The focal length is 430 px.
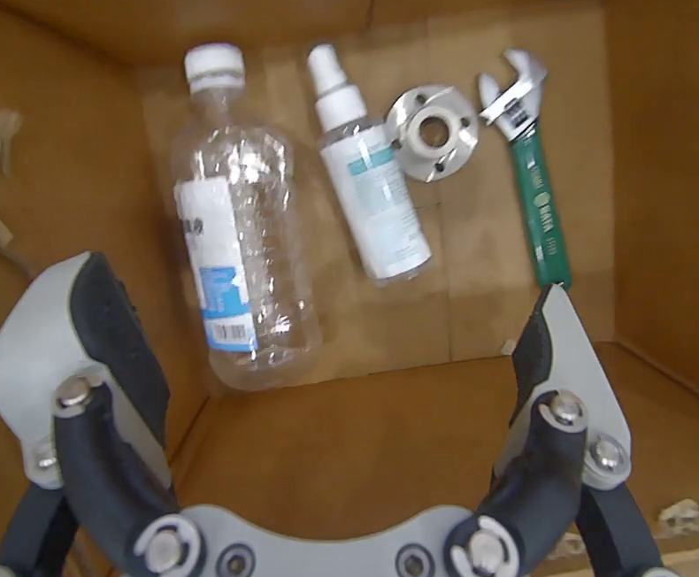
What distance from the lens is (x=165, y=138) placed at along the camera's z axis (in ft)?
0.844

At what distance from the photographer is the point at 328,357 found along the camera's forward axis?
0.983ft

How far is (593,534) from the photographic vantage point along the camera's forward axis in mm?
78

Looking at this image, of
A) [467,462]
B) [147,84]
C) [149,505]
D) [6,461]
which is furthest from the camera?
[147,84]

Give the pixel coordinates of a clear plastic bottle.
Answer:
[240, 219]

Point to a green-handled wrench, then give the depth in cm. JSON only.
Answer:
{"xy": [533, 186], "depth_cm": 26.2}

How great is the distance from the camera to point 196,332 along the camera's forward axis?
29.2cm

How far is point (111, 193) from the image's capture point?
205mm

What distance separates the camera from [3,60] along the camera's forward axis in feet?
0.452

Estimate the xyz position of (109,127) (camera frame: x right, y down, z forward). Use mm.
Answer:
(-127, -84, 210)

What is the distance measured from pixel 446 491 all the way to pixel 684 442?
111 mm

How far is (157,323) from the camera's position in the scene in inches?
9.46

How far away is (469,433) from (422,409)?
0.033 m

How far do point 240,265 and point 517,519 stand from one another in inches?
7.07

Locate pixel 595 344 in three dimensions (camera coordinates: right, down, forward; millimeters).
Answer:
(170, 39, 298)

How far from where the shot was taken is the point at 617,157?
0.857 feet

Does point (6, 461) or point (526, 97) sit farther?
point (526, 97)

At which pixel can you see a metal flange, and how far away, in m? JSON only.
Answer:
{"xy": [432, 132], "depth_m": 0.257}

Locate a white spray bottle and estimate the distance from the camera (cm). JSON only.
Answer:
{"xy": [367, 175], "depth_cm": 23.3}

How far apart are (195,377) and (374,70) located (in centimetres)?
23.0
